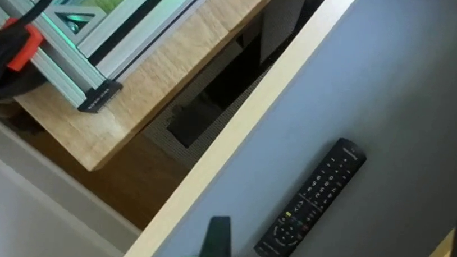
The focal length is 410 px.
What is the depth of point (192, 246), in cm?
63.1
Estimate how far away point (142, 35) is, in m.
0.362
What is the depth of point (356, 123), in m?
0.605
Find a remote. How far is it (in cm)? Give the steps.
Position in the image: (339, 166)
Edge pixels: (297, 192), (323, 212)
Span in pixels = sqrt((323 - 297)**2 + (212 - 192)**2) = 33 px
Real span ~ 4.7 cm
Depth = focal length * real span / span in pixels = 410 * 4.7 / 33 = 58.4 cm
